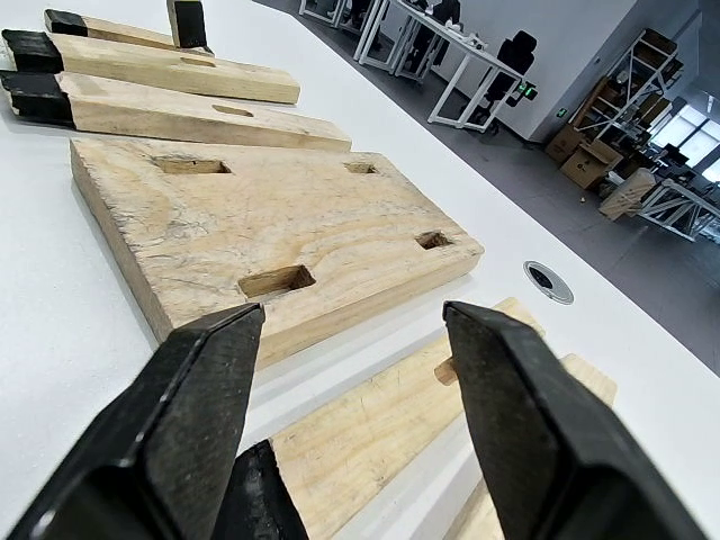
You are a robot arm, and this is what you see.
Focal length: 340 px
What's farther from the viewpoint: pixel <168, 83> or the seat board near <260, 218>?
It would be pixel <168, 83>.
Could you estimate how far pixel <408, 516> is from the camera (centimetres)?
About 13.8 cm from the camera.
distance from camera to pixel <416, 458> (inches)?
Somewhere near 6.2 in.
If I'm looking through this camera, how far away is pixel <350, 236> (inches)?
Estimated at 8.2 in.
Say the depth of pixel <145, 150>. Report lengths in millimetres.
About 182 mm.
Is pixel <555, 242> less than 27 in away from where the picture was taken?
Yep
